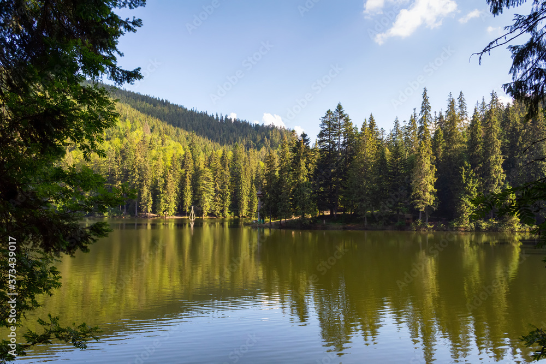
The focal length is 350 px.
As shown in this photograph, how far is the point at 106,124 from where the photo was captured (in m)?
5.62

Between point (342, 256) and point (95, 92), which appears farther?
point (342, 256)

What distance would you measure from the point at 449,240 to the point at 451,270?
58.7 feet

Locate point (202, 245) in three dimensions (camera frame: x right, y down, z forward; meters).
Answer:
(-6.52, 5.89, 32.06)

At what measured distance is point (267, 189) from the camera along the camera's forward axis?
187 feet

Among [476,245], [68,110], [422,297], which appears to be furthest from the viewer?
[476,245]

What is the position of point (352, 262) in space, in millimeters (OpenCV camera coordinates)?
(5297, 5388, 23172)

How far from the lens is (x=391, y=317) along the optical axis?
40.7ft

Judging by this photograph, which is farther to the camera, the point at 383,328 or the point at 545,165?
the point at 545,165

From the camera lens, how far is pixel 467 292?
15.8 metres

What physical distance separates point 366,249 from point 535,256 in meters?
12.2

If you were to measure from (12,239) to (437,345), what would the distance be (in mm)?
10595

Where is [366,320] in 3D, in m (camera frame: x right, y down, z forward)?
(3.26, 4.84, 12.17)

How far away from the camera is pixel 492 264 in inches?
893

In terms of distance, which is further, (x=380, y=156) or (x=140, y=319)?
(x=380, y=156)

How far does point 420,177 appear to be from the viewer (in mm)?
47562

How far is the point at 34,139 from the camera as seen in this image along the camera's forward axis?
5.38 meters

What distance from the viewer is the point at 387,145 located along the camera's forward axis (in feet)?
239

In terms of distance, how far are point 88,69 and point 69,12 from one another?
1.36 meters

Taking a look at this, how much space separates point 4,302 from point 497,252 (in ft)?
105

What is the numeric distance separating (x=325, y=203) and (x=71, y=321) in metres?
46.1

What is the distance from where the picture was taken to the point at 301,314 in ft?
41.9

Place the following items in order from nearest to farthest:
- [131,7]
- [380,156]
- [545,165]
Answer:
1. [131,7]
2. [545,165]
3. [380,156]
